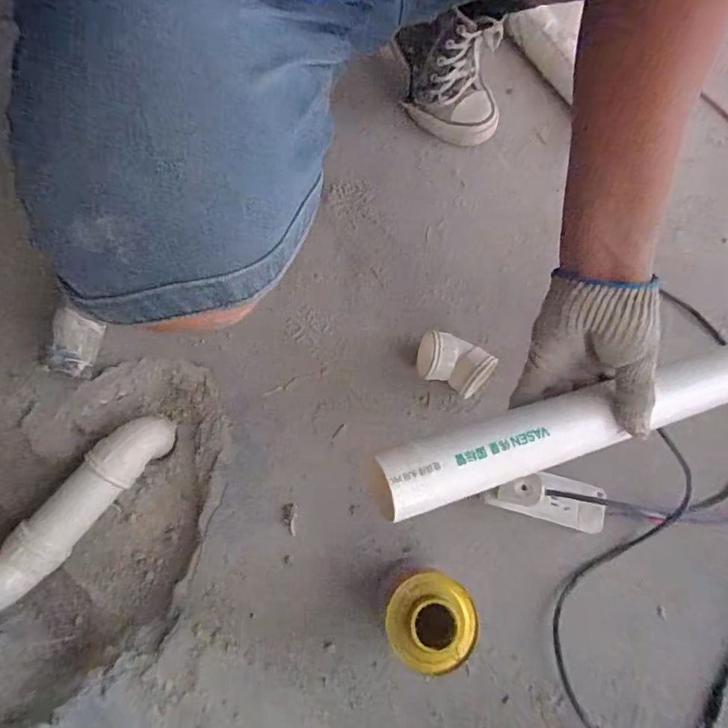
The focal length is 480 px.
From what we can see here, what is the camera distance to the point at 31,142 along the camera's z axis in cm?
21.1

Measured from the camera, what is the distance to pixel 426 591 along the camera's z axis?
410mm

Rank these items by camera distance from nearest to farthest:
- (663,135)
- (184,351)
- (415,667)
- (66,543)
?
(663,135)
(415,667)
(66,543)
(184,351)

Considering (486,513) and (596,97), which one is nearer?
(596,97)

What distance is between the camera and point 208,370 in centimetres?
55.7

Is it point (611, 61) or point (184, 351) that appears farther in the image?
point (184, 351)

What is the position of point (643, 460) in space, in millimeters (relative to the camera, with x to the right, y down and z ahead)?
(293, 100, 498)

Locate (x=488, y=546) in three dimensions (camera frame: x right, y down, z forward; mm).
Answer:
(135, 198, 519)

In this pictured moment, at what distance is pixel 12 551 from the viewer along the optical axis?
0.455 m

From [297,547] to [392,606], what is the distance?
0.138 meters

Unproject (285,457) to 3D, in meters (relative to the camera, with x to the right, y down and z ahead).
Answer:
(-0.088, 0.106, 0.537)

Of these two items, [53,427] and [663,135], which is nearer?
[663,135]

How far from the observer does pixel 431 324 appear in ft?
1.909

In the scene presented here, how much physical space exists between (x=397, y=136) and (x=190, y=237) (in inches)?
19.82

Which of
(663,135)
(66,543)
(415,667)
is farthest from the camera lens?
(66,543)

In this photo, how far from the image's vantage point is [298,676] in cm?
47.3

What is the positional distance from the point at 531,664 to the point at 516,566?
94mm

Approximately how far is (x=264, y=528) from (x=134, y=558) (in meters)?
0.147

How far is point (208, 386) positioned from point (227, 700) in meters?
0.314

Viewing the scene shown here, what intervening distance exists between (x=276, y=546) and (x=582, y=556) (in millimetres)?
328

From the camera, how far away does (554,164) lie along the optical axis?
628 mm

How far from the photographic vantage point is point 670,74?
29.5 cm

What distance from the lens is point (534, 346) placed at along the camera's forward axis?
1.260 feet
